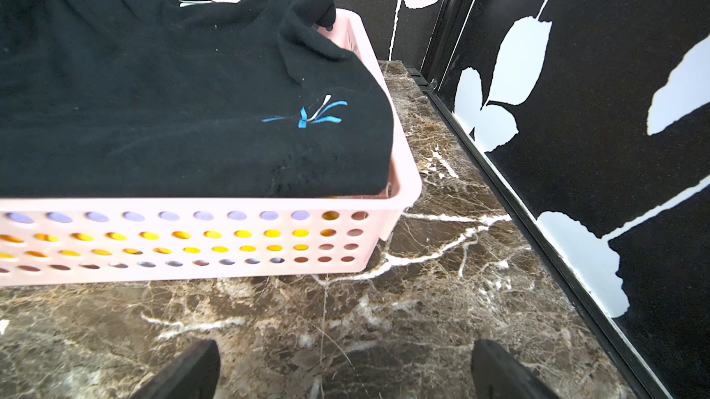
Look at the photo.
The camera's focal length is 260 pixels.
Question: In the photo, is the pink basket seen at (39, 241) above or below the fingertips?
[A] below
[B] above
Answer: [B]

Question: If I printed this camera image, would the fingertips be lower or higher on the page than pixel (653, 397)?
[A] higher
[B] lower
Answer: [A]

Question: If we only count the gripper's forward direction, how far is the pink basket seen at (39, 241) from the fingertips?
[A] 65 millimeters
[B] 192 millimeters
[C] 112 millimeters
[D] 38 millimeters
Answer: [D]

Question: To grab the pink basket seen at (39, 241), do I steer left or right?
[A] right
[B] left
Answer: [B]

